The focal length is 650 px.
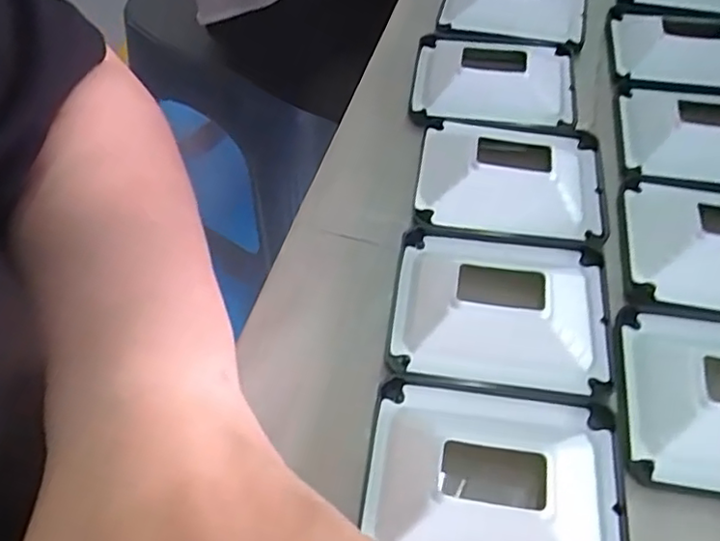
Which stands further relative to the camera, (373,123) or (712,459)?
(373,123)

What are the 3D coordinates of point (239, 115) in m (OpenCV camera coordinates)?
(-0.151, -0.195, 0.812)

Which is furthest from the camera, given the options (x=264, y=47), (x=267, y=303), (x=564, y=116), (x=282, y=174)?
(x=282, y=174)

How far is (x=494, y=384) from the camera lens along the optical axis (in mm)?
225

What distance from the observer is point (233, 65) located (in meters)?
0.756

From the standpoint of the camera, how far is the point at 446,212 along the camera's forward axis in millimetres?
270

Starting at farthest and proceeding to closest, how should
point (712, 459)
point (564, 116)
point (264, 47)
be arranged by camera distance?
point (264, 47)
point (564, 116)
point (712, 459)

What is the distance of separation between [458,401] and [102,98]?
17.6 cm

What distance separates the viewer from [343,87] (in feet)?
2.202

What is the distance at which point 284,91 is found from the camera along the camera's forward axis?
73.9 cm

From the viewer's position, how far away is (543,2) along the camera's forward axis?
367mm

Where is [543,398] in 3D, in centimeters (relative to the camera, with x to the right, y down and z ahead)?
(6.3, 4.4, 22.3)

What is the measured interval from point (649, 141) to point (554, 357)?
13.5 cm

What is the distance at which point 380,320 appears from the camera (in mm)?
264

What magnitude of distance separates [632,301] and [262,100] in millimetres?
608

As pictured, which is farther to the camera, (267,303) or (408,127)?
(408,127)

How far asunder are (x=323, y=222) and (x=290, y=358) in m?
0.060

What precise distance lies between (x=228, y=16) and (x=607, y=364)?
1.884 ft

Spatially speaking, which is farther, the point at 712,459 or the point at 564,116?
the point at 564,116

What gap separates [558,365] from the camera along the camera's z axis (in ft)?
0.741

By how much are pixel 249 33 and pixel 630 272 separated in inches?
21.12

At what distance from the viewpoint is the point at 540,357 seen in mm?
225

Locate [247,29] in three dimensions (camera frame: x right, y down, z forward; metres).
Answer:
(-0.117, -0.250, 0.671)
